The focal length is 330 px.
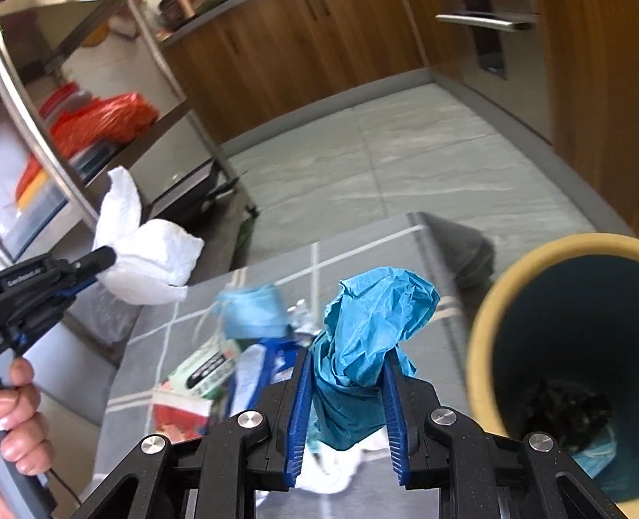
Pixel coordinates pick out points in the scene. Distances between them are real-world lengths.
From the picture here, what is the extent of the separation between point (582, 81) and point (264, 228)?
3.046 ft

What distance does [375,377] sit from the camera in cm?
10.3

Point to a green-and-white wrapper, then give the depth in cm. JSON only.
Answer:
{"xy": [204, 366], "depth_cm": 35.5}

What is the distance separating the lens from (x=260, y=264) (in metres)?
0.475

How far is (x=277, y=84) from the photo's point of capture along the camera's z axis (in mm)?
1466

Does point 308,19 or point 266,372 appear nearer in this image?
point 266,372

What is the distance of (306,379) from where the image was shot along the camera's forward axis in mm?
99

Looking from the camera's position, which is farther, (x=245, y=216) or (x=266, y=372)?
(x=245, y=216)

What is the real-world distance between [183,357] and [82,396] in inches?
19.28

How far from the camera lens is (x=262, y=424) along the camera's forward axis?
0.242 feet

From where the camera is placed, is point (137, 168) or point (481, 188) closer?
point (481, 188)

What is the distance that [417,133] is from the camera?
107.7 centimetres

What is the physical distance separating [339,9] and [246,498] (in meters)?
1.684

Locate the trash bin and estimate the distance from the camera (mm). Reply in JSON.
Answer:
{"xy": [480, 360], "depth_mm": 211}

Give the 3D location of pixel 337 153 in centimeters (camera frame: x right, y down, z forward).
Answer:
(6.5, -40.7, 120.0)

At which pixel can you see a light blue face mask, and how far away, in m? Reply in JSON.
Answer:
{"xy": [250, 316], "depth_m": 0.330}

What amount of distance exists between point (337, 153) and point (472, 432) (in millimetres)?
1220

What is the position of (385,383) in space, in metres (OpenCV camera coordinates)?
(0.021, 0.039, 0.097)

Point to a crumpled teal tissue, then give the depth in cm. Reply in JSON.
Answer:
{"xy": [374, 319], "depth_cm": 10.7}

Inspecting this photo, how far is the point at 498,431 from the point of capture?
17.0 centimetres

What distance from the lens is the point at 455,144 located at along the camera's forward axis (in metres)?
0.934
